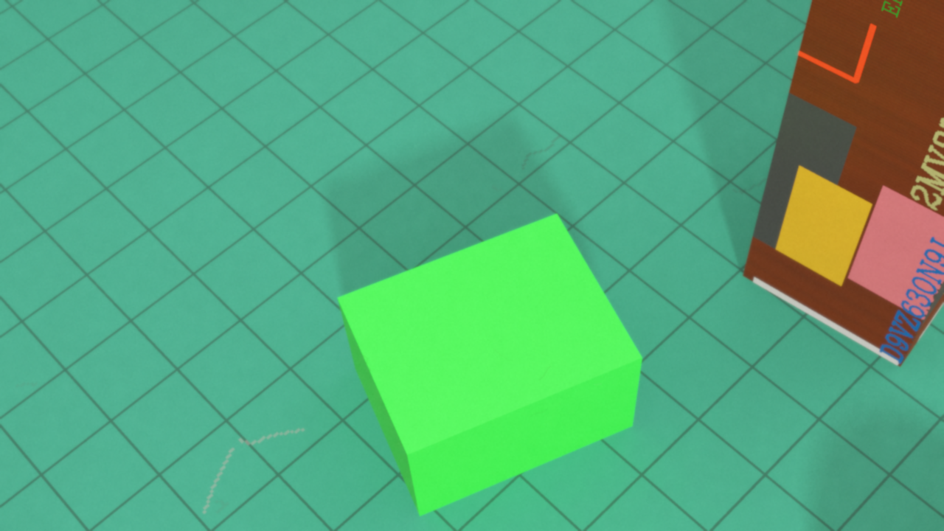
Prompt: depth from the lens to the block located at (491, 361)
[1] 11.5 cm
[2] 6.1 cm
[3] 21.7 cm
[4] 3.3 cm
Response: 3

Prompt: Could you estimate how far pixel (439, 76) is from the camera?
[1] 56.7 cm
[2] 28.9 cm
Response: 2

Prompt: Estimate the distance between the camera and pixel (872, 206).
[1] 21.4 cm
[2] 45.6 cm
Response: 1

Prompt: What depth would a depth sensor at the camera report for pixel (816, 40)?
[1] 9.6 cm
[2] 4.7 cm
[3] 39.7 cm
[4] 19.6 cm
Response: 4

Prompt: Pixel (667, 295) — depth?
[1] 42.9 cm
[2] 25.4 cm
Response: 2

